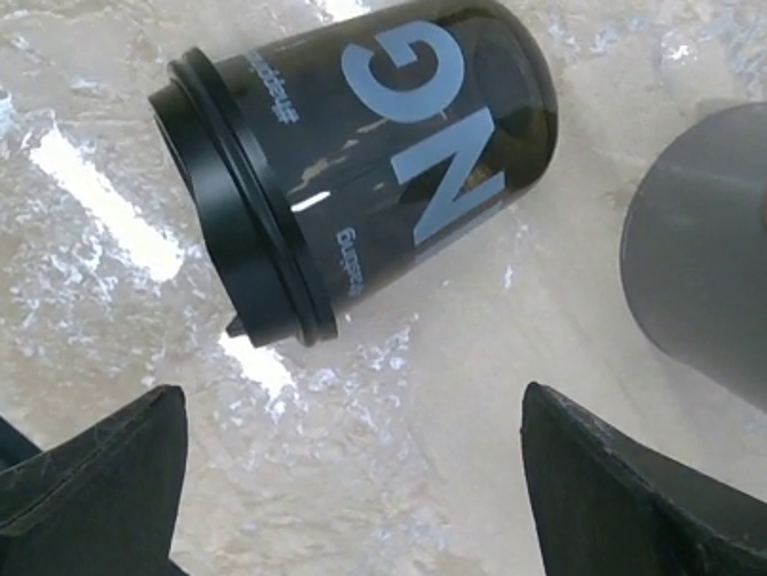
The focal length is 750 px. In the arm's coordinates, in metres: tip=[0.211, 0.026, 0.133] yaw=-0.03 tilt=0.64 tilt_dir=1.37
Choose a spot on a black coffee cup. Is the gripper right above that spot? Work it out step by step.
Black coffee cup: pixel (348, 147)
Spot straight below the gripper: (329, 328)
Error right in the image ≈ 0.005 m
Error up in the image ≈ 0.048 m
Image right, in the arm's axes = (cos(yaw), sin(yaw)) = (cos(-0.03), sin(-0.03)) = (1.000, -0.030)
Image up, in the arm's axes = (-sin(yaw), cos(yaw)) = (0.030, 1.000)
Move = error right · image right + error up · image up = 0.005 · (1.000, -0.030) + 0.048 · (0.030, 1.000) = (0.006, 0.048) m
Goal = tip + move = (0.211, 0.026) + (0.006, 0.048) = (0.217, 0.074) m
Length of the move = √(0.006² + 0.048²) = 0.048 m
Lined up (within 0.02 m)? 0.048 ≥ 0.02, so no
